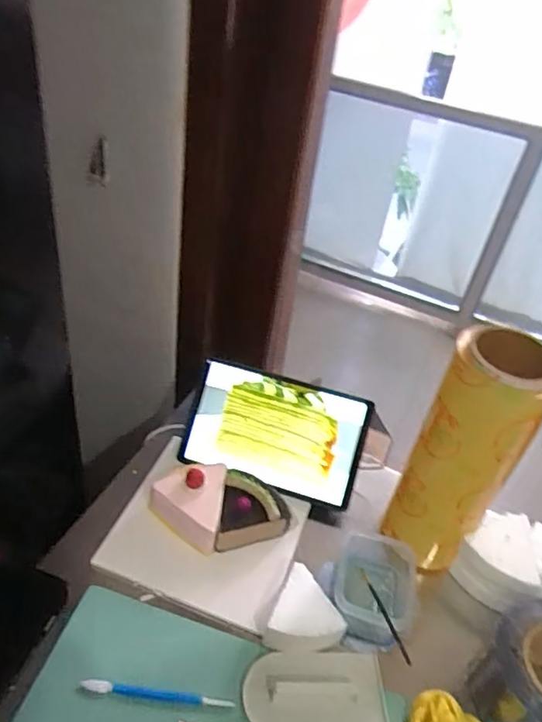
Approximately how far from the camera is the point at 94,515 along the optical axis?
0.682m

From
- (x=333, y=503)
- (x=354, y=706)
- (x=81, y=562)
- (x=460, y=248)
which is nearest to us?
(x=354, y=706)

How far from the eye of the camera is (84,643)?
0.585 meters

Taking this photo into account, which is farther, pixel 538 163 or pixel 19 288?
pixel 538 163

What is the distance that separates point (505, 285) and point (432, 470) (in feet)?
5.538

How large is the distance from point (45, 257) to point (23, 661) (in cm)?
54.5

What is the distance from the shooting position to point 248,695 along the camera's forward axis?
0.567 metres

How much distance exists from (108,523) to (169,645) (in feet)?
0.528

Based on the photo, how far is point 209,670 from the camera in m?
0.581

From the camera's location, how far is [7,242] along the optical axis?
0.821 m

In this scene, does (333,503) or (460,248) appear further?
(460,248)

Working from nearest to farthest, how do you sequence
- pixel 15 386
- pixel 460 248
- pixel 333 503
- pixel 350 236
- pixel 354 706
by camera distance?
1. pixel 354 706
2. pixel 333 503
3. pixel 15 386
4. pixel 460 248
5. pixel 350 236

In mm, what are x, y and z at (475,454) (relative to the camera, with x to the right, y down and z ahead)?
(204, 93, 565)

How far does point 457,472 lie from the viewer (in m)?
0.590

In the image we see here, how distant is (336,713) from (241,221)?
2.711 ft

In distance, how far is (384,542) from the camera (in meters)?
0.673

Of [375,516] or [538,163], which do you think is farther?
[538,163]

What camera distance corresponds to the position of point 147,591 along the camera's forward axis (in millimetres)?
632

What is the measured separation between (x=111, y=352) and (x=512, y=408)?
698 millimetres

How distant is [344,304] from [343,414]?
5.198ft

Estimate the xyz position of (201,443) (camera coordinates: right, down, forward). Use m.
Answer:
(-0.093, 0.110, 0.752)

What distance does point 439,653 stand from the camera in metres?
0.707

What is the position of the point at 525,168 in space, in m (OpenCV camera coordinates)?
(0.807, -0.612, 1.768)
